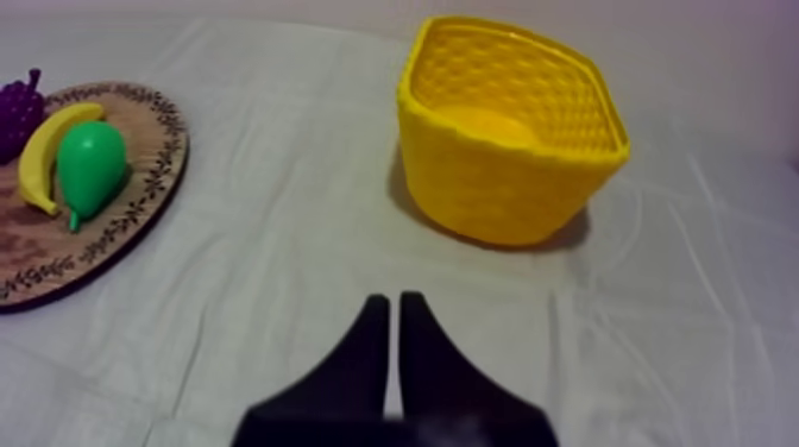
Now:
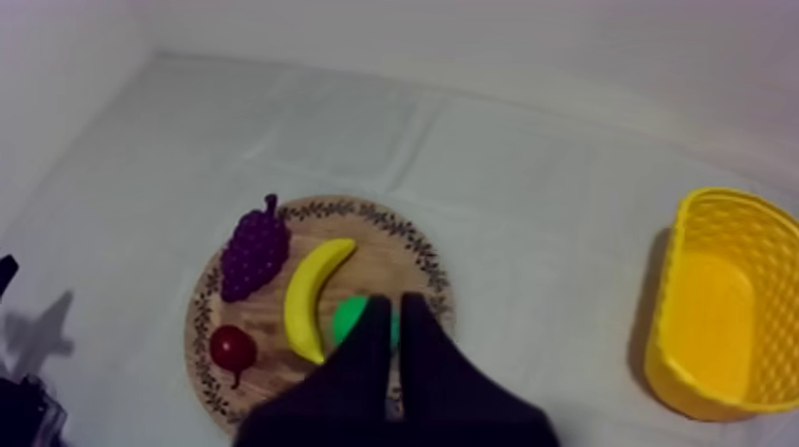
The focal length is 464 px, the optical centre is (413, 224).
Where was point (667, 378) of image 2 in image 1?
[423, 145]
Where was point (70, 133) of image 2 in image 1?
out of view
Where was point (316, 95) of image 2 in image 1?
[101, 28]
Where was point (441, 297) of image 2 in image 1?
[176, 140]
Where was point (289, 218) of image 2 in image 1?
[51, 103]
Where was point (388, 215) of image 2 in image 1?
[139, 90]
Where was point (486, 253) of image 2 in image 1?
[231, 113]
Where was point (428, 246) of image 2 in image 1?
[171, 106]
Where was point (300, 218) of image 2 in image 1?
[60, 103]
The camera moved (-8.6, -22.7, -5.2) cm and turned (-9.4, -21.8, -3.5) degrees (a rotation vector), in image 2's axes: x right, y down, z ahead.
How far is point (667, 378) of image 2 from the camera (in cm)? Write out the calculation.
Match in image 1: (423, 145)
Lens distortion: too large to triangulate
Estimated depth: about 32.6 cm
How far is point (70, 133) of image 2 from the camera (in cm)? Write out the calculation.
Match in image 1: out of view, so can't triangulate
Estimated depth: about 71.5 cm
